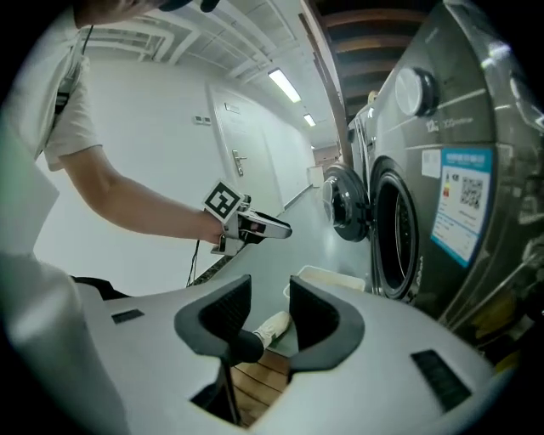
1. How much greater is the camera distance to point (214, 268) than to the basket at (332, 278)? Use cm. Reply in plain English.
The difference in camera distance, point (214, 268) minus the basket at (332, 278), is 48.0 cm.
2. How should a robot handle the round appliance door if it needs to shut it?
It should push the door gently along its hinge swing until it closes, keeping fingers and anything else clear of the opening.
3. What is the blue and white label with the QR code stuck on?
It is stuck on the front of the grey washing machine.
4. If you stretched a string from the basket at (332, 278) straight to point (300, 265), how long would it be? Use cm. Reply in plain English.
A string stretched from the basket at (332, 278) to point (300, 265) would measure 37.3 cm.
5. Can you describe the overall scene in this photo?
A wide-angle view between two dark gripper jaws shows a room with white walls, a closed door and ceiling lights. A front-loading appliance with its round door open stands on the right. On the left, a person in a white top has an arm stretched out with a handheld device bearing a black and white square marker.
